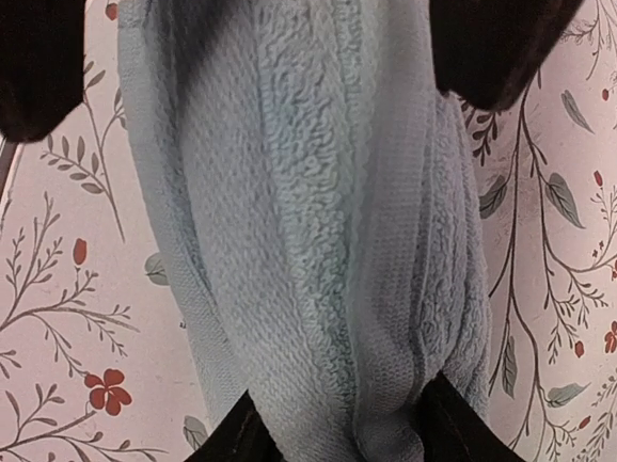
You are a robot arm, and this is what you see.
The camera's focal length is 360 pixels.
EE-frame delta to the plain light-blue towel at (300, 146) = left: 0.8 cm, up: 7.0 cm, back: 0.5 cm
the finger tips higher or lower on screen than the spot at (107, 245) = lower
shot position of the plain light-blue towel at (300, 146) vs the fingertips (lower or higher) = higher
